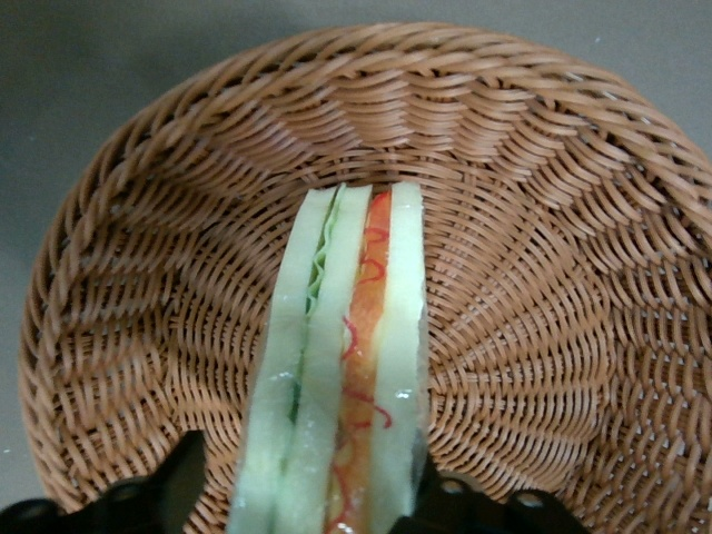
> Kindly provide the distance between the round reddish-brown wicker basket at x=534, y=278 and the sandwich at x=345, y=367. Report lengths in centimeters.
approx. 10.9 cm
> Is the sandwich at x=345, y=367 or is the round reddish-brown wicker basket at x=534, y=278 the farther one from the camera?
the round reddish-brown wicker basket
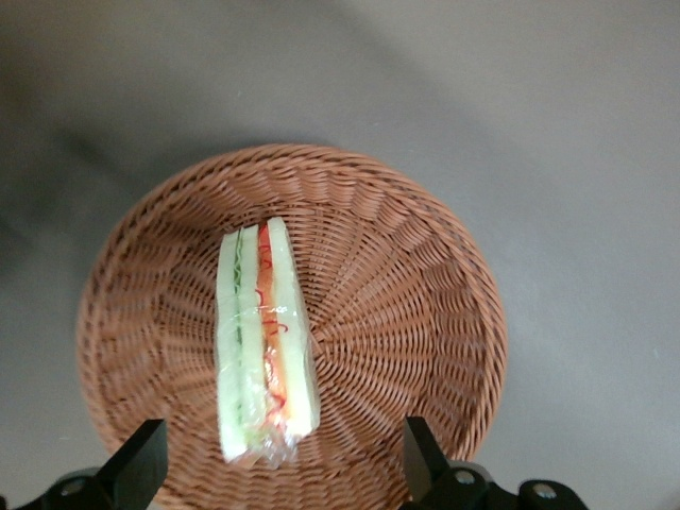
> Kindly provide the distance between the spot at pixel x=589, y=264 and the basket at x=426, y=319. Report lengths in centimeters.
approx. 14.1 cm
> Is the basket at x=426, y=319 or is the sandwich at x=264, y=339 the farther one from the camera?
the basket
